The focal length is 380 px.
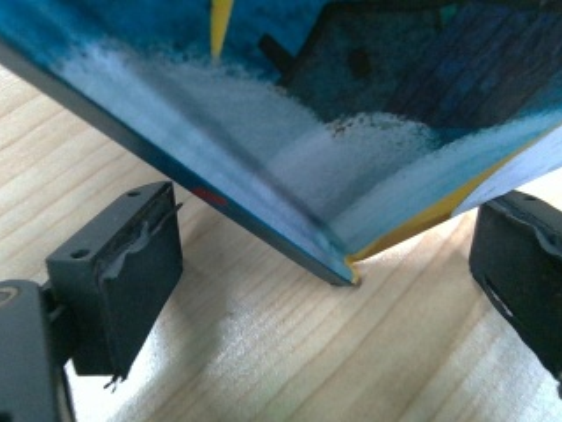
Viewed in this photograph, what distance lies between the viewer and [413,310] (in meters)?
0.115

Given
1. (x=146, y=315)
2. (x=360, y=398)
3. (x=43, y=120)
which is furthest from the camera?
(x=43, y=120)

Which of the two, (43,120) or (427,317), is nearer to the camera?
(427,317)

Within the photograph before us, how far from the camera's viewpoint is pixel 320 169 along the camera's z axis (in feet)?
0.263

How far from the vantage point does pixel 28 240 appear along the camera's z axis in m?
0.126

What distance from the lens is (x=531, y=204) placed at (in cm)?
8.5

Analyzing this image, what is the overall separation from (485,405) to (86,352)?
0.335 feet

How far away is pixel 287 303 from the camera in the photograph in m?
0.117

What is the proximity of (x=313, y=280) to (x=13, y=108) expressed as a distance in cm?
12.9

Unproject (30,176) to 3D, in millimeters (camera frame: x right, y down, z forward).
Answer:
(-86, -12, 135)

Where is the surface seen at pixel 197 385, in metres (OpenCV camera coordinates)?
(-0.023, 0.049, 0.108)

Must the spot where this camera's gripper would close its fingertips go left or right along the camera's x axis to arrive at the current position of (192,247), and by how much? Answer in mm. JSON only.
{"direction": "left", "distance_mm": 45}

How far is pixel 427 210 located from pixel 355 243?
0.072 ft

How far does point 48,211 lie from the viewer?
5.11 inches

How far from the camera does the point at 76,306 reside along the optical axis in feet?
0.230

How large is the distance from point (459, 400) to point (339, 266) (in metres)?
0.050

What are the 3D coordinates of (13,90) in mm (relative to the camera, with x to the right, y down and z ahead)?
(-102, -46, 150)

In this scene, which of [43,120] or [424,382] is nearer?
[424,382]

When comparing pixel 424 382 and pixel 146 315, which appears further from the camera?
pixel 424 382

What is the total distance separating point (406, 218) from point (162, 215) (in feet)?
0.193

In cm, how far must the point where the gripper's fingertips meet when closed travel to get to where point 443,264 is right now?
3.8

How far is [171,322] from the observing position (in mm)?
115

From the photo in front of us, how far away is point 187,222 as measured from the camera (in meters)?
0.126

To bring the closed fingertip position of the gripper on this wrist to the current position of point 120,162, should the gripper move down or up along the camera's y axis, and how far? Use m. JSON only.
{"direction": "up", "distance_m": 0.023}

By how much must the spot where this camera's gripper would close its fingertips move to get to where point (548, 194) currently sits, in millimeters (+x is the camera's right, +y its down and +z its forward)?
(81, -13, 20)

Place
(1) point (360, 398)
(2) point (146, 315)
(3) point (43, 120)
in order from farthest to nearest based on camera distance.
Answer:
(3) point (43, 120), (1) point (360, 398), (2) point (146, 315)

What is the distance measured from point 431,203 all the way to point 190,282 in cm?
7.5
